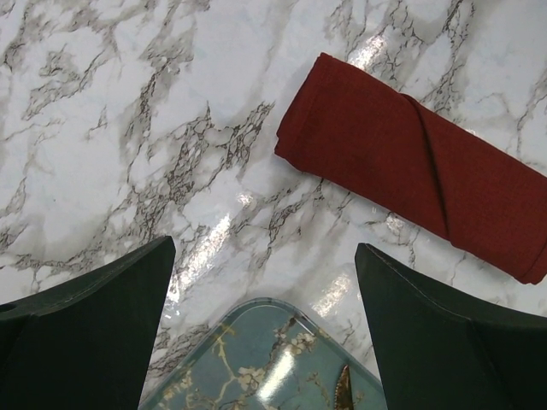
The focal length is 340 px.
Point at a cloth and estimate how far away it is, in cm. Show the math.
Location: (350, 131)
Endpoints: (403, 217), (451, 123)
Size in the image = √((451 − 403)² + (217 − 123)²) = 106 px
Real size ≈ 8.4 cm
Depth = focal length × real size ÷ size in the image = 340 × 8.4 ÷ 106 = 26.9 cm
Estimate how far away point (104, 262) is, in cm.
29.9
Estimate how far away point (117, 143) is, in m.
0.294
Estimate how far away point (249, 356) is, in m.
0.298
